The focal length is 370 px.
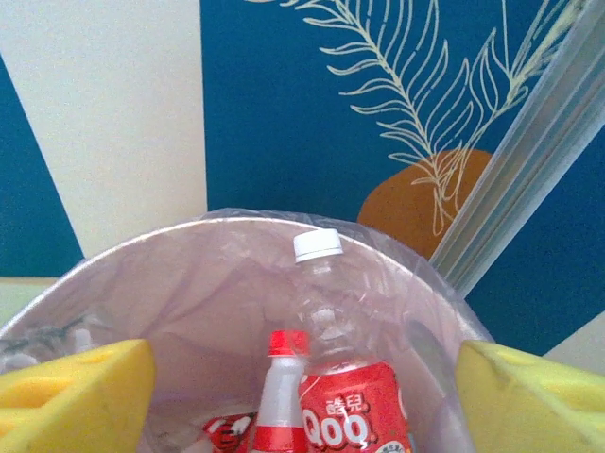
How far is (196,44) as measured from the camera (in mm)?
238

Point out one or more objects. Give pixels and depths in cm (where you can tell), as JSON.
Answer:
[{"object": "white cap", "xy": [318, 245], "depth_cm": 25.3}, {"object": "red label", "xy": [354, 414]}]

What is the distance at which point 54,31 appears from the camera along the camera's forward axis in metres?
0.224

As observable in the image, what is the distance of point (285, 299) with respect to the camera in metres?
0.293

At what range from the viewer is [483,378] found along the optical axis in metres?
0.081

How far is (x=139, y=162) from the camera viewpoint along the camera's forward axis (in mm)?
297

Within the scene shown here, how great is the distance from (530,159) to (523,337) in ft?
0.529

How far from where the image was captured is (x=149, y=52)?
23.8 cm

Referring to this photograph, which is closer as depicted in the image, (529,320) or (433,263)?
(529,320)

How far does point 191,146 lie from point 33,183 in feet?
0.443

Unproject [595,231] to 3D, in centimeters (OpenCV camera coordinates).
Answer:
(21.9, 0.4, 27.4)

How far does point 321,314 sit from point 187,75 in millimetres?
192

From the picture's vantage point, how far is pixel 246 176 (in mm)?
318

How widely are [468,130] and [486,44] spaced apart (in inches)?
2.77

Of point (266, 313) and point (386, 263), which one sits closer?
point (386, 263)

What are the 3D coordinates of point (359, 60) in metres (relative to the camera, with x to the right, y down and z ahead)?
(0.041, -0.115, 0.257)

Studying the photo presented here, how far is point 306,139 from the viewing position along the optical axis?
298 mm

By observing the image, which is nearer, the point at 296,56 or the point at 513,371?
the point at 513,371
